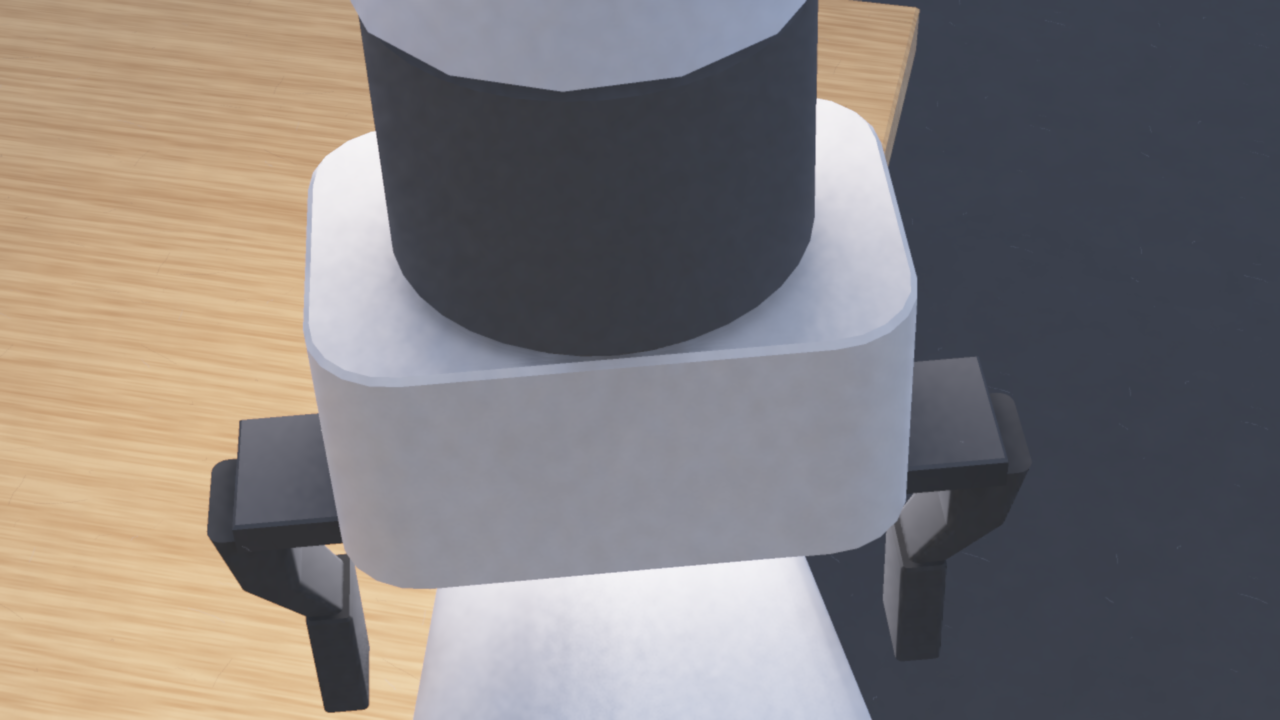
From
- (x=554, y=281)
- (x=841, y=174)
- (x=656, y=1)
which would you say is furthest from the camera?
(x=841, y=174)

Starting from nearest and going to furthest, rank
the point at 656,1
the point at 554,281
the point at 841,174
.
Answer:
the point at 656,1
the point at 554,281
the point at 841,174

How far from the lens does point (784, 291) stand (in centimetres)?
31.3

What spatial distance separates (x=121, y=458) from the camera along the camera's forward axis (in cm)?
96.8

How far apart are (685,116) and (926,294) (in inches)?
86.16

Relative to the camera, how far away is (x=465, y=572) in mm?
328

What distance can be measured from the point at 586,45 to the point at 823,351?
0.061m

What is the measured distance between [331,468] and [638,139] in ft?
0.249

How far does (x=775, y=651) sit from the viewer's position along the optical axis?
361mm

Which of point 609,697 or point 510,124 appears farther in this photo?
point 609,697

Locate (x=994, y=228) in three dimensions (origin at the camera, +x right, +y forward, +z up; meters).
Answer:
(0.392, 2.541, 0.145)

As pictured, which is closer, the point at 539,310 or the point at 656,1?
the point at 656,1

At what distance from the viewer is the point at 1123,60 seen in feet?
9.266

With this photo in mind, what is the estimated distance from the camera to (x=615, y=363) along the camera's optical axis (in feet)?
0.997

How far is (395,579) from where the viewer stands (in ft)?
1.082

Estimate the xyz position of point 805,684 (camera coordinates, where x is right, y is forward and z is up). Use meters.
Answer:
(0.026, 0.358, -0.051)

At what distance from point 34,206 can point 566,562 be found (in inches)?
33.09

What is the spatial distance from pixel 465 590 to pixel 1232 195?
2.328 m

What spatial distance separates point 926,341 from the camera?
238.1 centimetres

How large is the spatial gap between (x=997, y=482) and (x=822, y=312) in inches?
2.19

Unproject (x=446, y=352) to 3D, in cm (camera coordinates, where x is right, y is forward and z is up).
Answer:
(-2.6, 30.6, 0.1)

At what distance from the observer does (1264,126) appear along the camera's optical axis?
2.708 m
